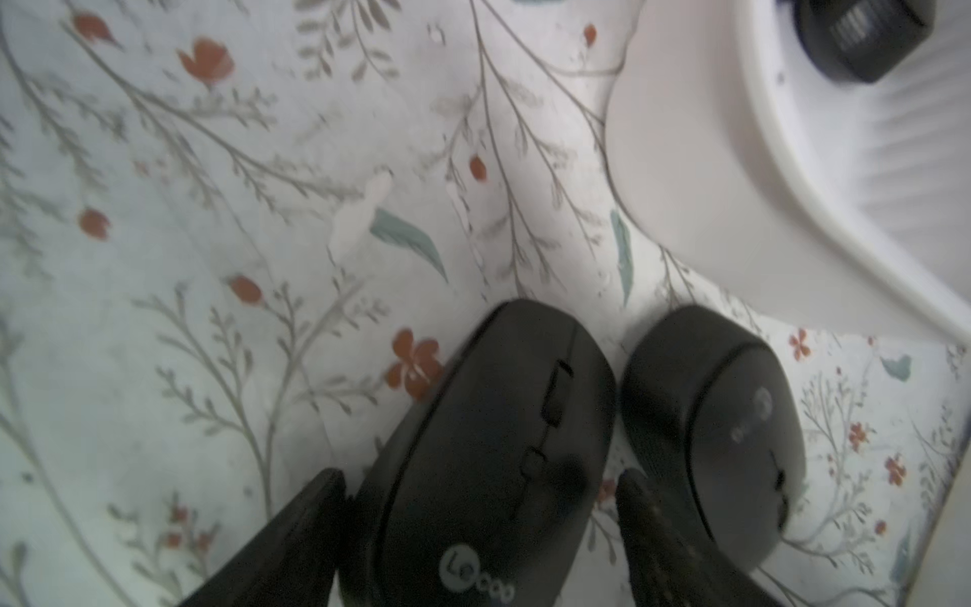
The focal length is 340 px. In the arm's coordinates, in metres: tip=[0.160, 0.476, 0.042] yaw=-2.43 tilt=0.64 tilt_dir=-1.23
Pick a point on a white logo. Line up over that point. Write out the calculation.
White logo: at (460, 567)
Where the gripper would land: (470, 470)
Error right in the image: about -0.008 m
Error up in the image: about -0.014 m
Image right, in the arm's axes = (cos(yaw), sin(yaw)) = (cos(-2.43), sin(-2.43)) = (-0.757, -0.653)
Image up, in the arm's axes = (-sin(yaw), cos(yaw)) = (0.653, -0.757)
Move = error right * image right + error up * image up = -0.008 * (-0.757, -0.653) + (-0.014) * (0.653, -0.757) = (-0.003, 0.016) m
Target = tip + move = (0.160, 0.476) + (-0.003, 0.016) = (0.157, 0.492) m
Distance to move = sqrt((-0.003)^2 + 0.016^2) = 0.016 m
Lined up to begin with (within 0.02 m)? 0.016 < 0.02, so yes
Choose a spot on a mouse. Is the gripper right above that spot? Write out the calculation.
Mouse: at (709, 416)
Where the gripper would land: (470, 470)
Error right in the image: about 0.067 m
Error up in the image: about 0.018 m
Image right, in the arm's axes = (cos(yaw), sin(yaw)) = (cos(-2.43), sin(-2.43)) = (-0.757, -0.653)
Image up, in the arm's axes = (-sin(yaw), cos(yaw)) = (0.653, -0.757)
Move = error right * image right + error up * image up = 0.067 * (-0.757, -0.653) + 0.018 * (0.653, -0.757) = (-0.039, -0.057) m
Target = tip + move = (0.160, 0.476) + (-0.039, -0.057) = (0.121, 0.419) m
Distance to move = sqrt((-0.039)^2 + (-0.057)^2) = 0.069 m
Lined up (within 0.02 m)? 0.069 >= 0.02, so no
